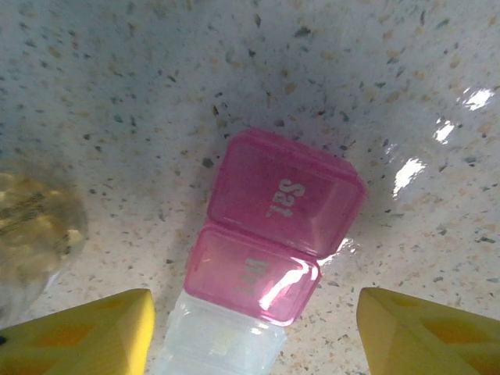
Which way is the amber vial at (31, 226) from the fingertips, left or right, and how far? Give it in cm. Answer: Left: 7.3 centimeters.
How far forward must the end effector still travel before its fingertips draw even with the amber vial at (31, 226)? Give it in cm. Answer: 1.5 centimeters.
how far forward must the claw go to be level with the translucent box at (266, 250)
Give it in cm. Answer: 0.6 centimeters.
